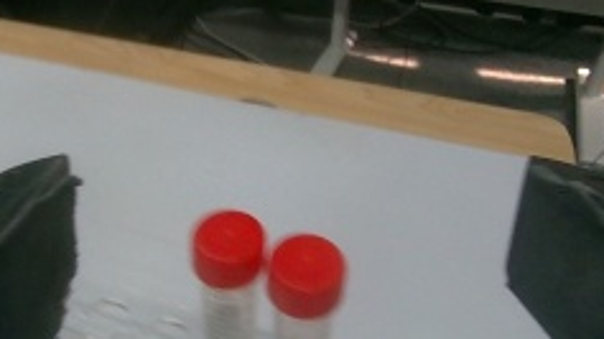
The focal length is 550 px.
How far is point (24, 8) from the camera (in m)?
1.649
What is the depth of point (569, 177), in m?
0.081
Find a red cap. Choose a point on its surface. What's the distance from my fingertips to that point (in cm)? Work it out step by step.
Where the fingertips would meet: pixel (279, 199), depth ~ 11.2 cm
Red cap: pixel (307, 276), depth ~ 14.0 cm
Forward = object depth - fingertip depth = 14.0 - 11.2 = 2.8 cm
Right of the fingertips ~ 0.9 cm
Down from the fingertips ~ 2.2 cm
Distance = sqrt(forward**2 + right**2 + down**2) = sqrt(2.8**2 + 0.9**2 + 2.2**2) = 3.7 cm
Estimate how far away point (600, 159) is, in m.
1.310
